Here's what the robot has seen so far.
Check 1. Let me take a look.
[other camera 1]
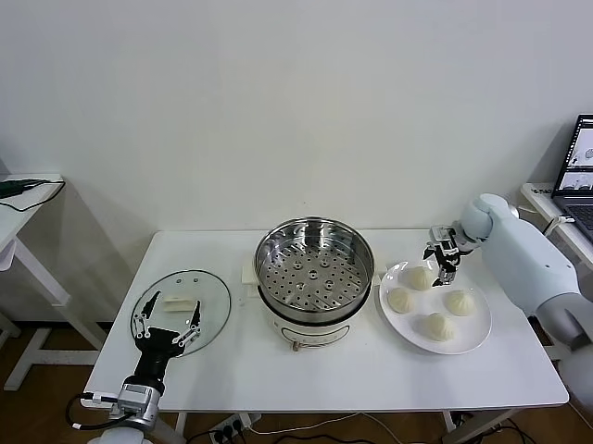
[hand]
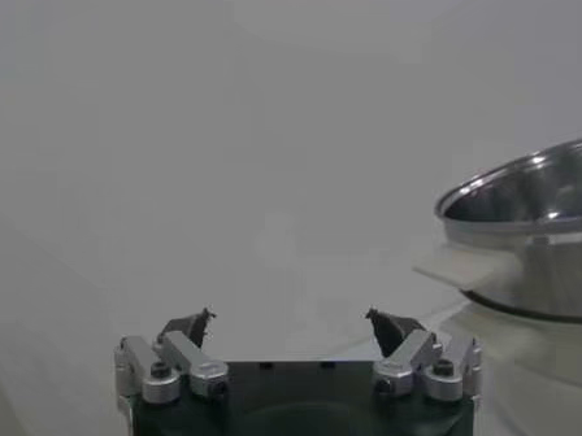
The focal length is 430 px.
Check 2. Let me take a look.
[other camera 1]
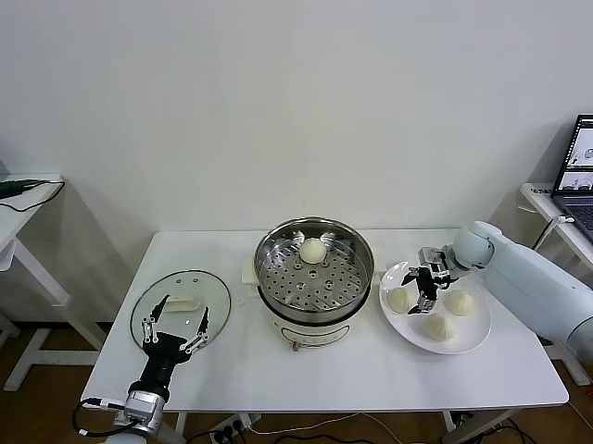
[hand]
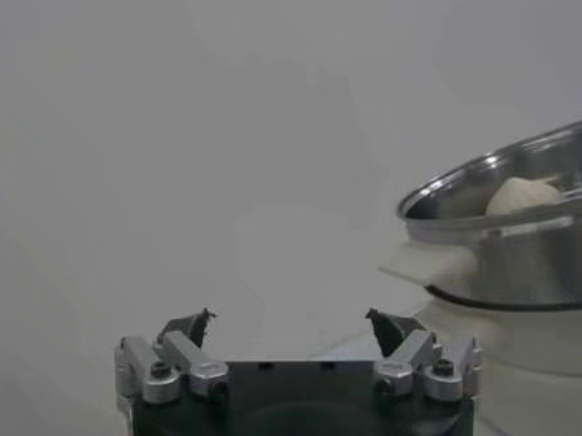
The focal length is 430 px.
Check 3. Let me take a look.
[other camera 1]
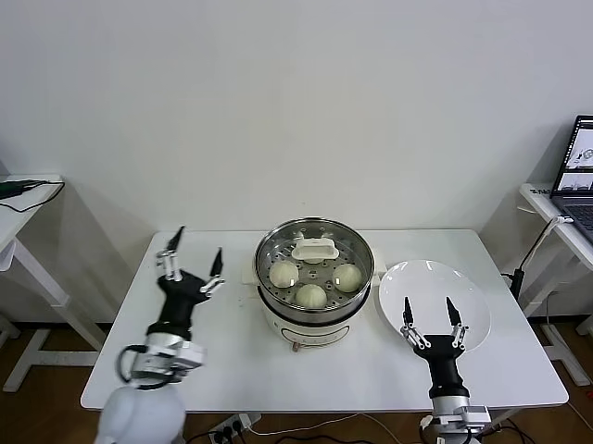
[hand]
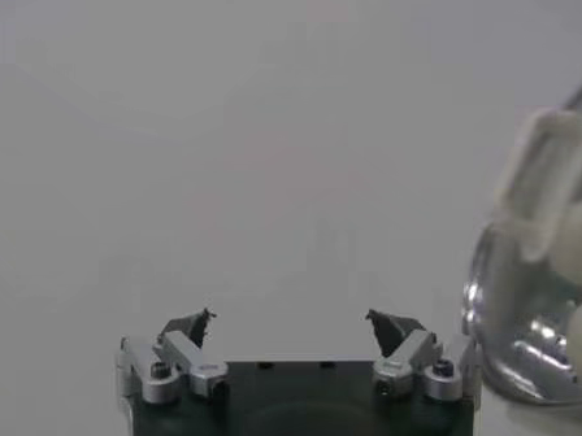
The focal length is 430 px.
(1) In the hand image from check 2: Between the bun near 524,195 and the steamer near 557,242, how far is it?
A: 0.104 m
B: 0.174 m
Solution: B
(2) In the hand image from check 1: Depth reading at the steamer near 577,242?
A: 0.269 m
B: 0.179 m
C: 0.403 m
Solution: A
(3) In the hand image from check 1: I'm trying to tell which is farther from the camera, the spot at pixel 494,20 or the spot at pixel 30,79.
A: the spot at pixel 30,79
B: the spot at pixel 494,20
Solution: B
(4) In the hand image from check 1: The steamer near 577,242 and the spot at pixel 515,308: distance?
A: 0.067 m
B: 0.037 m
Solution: A
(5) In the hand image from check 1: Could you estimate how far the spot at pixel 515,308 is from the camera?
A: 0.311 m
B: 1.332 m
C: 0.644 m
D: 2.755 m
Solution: A
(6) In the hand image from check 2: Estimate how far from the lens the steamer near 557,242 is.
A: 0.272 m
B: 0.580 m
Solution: A
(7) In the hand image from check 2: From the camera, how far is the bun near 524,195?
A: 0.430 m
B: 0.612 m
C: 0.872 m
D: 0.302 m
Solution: A
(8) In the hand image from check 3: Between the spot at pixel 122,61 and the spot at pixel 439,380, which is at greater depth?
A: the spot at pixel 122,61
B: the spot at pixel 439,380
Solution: A
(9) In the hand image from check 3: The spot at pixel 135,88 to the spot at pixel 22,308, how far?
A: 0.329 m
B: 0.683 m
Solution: A
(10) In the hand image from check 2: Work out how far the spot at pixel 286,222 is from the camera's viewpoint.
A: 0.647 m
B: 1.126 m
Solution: A
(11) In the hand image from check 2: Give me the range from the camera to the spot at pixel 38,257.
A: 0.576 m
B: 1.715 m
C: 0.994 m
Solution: A
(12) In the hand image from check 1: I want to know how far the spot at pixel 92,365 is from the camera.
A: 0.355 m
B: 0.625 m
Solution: B
